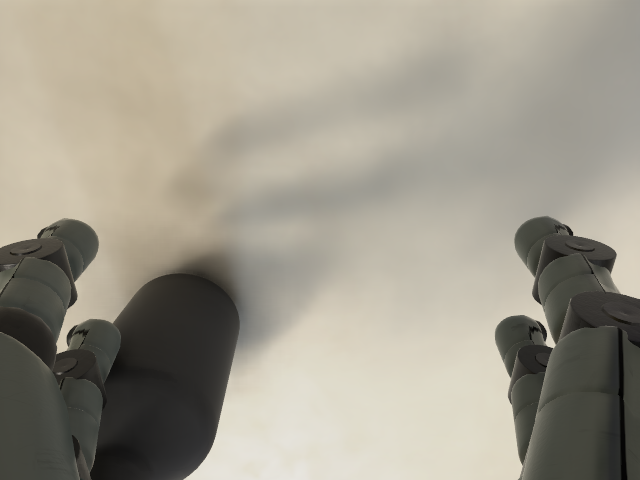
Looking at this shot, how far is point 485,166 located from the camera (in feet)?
0.667

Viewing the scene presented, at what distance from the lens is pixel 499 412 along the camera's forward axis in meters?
0.262

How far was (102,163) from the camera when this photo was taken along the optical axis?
19.1 centimetres

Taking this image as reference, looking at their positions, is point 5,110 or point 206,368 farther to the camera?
point 5,110

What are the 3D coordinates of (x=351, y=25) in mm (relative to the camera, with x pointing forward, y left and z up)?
(177, -14, 95)

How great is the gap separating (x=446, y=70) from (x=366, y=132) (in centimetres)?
4.6

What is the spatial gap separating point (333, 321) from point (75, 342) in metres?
0.134

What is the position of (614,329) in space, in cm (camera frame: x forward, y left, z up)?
(6.8, -5.0, -1.5)

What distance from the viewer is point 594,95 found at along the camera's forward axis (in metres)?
0.194

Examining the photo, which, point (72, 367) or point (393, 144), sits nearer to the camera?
point (72, 367)

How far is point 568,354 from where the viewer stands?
0.219ft

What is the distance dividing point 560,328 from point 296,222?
0.465 feet

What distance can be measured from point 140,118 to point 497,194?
0.180 meters

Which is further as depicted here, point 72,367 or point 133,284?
point 133,284

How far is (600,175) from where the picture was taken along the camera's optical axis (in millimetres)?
209

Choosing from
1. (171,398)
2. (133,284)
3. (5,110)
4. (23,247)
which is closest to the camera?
(23,247)

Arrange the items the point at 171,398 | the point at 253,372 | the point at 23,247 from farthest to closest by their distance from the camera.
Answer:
1. the point at 253,372
2. the point at 171,398
3. the point at 23,247

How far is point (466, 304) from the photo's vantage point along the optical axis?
0.232 metres

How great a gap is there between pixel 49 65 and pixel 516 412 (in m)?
0.222

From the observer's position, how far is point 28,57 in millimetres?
174

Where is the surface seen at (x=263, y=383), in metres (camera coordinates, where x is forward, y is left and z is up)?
(0.243, 0.034, -0.087)

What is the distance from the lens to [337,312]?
0.228 meters

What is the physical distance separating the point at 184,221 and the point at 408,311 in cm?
13.3
